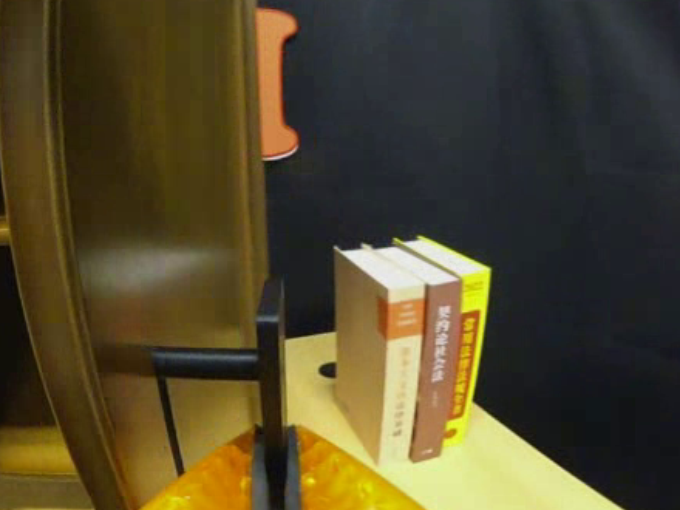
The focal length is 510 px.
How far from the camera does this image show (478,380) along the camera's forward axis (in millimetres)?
1287

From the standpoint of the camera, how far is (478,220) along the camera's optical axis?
3.751 feet

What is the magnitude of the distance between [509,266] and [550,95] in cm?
46.9

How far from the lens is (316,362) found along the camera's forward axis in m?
0.895

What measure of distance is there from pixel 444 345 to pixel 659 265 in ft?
1.846

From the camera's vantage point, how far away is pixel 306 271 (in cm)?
104.0

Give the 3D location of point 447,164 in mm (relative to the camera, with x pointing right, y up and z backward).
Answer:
(246, 225, -1083)

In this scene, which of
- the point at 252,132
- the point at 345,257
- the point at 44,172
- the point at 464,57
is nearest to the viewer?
the point at 44,172

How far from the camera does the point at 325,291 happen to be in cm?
106.5

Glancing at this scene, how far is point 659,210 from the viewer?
2.612 ft

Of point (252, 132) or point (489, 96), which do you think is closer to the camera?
point (252, 132)

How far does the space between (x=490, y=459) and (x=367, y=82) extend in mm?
823

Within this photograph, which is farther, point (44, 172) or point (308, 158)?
point (308, 158)

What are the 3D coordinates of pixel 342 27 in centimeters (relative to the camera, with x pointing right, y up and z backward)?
(1.7, 53.0, -92.4)

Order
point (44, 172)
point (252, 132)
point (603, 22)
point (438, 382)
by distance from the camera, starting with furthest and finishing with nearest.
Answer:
1. point (603, 22)
2. point (438, 382)
3. point (252, 132)
4. point (44, 172)

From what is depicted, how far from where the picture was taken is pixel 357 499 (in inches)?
3.95

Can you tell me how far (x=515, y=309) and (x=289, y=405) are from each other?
0.659m

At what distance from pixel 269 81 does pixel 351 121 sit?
0.196m

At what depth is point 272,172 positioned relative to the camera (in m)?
0.956

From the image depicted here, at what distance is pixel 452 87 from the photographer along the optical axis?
1.044m

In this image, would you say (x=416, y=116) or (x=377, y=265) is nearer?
(x=377, y=265)

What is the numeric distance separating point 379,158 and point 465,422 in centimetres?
63.9

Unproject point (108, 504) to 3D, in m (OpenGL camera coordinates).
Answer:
(-0.067, -0.091, -0.124)
